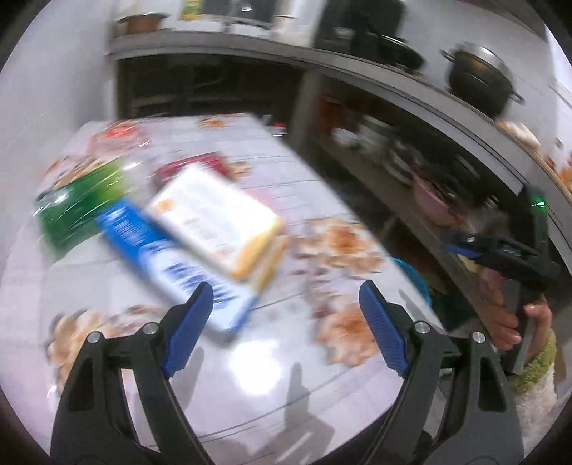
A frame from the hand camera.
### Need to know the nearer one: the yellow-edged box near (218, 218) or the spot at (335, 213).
The yellow-edged box near (218, 218)

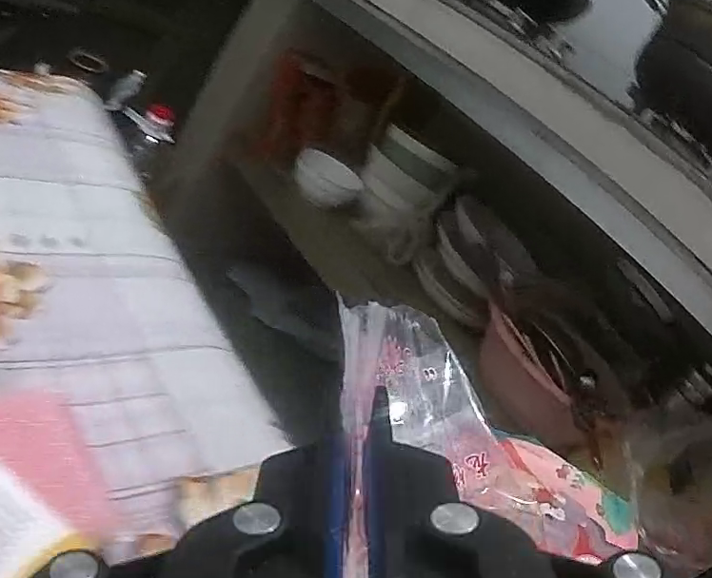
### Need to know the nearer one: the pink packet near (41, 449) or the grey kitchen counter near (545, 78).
The pink packet

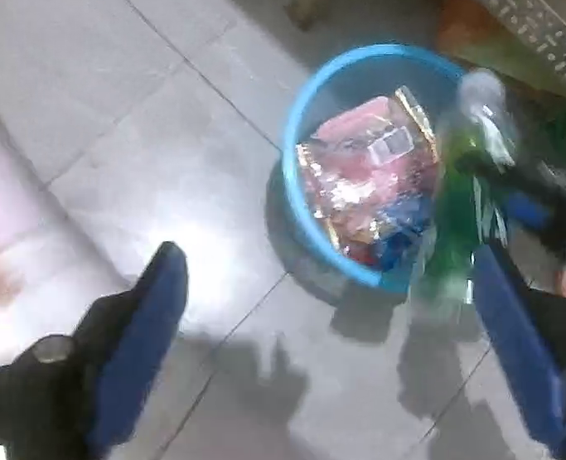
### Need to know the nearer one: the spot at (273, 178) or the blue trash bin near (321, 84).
The blue trash bin near (321, 84)

